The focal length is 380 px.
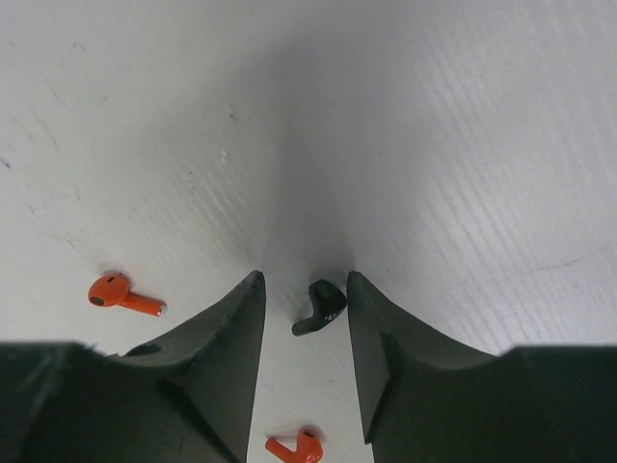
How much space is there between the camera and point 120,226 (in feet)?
0.526

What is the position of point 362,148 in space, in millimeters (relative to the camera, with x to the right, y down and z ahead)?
(18, -30, 129)

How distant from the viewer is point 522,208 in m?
0.129

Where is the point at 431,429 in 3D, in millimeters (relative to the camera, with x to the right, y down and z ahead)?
(19, 30, 57)

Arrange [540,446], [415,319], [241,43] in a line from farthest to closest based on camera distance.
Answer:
[241,43]
[415,319]
[540,446]

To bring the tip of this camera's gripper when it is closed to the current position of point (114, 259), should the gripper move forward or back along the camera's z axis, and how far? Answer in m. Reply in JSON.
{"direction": "forward", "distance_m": 0.020}

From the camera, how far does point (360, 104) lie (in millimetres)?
123

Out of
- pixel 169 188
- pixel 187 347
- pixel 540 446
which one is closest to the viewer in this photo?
pixel 540 446

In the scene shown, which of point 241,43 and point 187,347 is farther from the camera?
point 241,43

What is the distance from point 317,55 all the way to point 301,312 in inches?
4.02

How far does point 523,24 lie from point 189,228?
0.134m

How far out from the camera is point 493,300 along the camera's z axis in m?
0.147

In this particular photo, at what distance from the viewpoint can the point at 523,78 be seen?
0.368 ft

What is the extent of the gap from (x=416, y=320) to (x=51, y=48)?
5.98 inches

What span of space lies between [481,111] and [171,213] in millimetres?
121

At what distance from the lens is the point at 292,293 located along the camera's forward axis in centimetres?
16.1

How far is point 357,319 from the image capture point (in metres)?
0.118

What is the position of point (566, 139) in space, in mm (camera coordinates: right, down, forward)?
(81, -30, 118)

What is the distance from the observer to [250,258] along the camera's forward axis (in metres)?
0.157

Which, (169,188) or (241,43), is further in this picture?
(169,188)

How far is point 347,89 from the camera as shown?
0.122 meters

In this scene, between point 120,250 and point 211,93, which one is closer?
point 211,93

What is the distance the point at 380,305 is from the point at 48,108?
14.2 cm

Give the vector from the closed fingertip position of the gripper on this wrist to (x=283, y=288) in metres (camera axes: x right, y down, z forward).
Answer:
(-0.010, 0.006, 0.011)

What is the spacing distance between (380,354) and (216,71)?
4.08 inches

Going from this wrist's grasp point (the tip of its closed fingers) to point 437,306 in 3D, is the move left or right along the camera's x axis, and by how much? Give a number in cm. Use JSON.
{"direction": "right", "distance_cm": 5.3}

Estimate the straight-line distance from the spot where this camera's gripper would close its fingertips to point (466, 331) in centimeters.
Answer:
7.0
